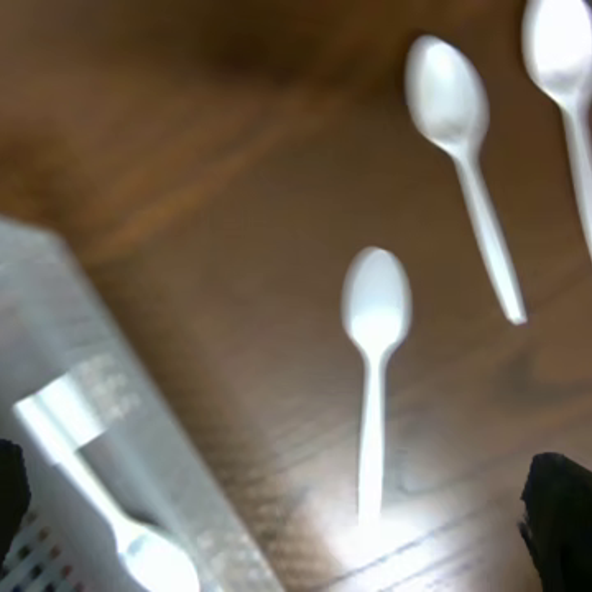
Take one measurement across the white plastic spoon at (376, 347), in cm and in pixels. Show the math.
Physical span ≈ 16.6 cm
Opposite edges: (376, 249), (376, 520)
Apparent span = 520 - 249 = 271 px
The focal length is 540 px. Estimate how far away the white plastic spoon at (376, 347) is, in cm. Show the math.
Distance from the camera = focal length × physical span / apparent span = 540 × 16.6 / 271 = 33.1 cm
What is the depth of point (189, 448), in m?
0.336
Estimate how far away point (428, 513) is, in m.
0.324
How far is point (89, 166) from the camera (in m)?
0.334
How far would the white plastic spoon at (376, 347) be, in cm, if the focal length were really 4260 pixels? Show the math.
Distance from the camera = focal length × physical span / apparent span = 4260 × 16.6 / 271 = 260.9 cm
